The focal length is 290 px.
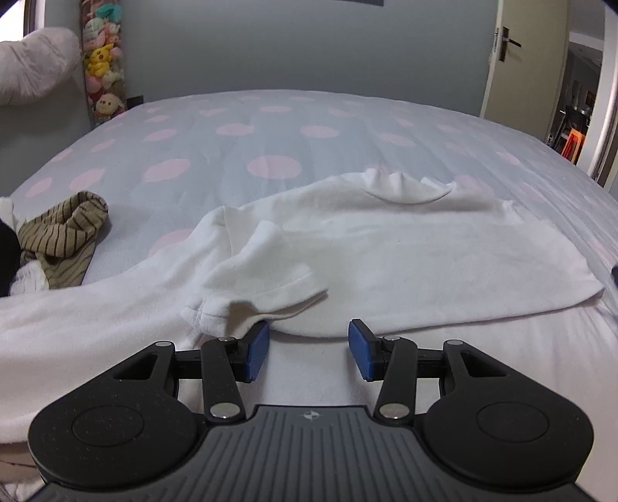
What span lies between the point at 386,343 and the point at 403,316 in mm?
95

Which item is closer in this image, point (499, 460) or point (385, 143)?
point (499, 460)

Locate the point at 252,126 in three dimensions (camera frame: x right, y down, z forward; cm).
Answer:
(-11.0, -24.7, 48.7)

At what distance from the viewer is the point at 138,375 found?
77 mm

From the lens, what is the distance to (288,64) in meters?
1.37

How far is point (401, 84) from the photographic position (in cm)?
144.2

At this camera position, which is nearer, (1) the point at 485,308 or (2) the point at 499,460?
(2) the point at 499,460

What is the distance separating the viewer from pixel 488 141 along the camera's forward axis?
24.48 inches

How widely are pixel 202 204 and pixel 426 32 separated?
1781 millimetres

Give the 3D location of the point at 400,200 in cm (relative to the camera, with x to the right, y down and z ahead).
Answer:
(9.3, -6.1, 28.5)

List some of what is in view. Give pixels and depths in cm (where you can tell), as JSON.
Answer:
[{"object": "striped brown garment", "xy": [62, 236]}, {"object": "bed", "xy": [232, 155], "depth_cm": 37.9}, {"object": "door", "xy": [522, 58]}]

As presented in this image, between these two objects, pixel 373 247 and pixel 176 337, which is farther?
pixel 373 247

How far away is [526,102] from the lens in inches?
52.62

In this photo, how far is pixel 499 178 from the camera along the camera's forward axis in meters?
0.43

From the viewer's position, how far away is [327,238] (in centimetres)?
25.1

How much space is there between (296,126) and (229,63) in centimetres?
130.9

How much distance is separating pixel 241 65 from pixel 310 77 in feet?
1.35

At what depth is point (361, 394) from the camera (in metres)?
0.15
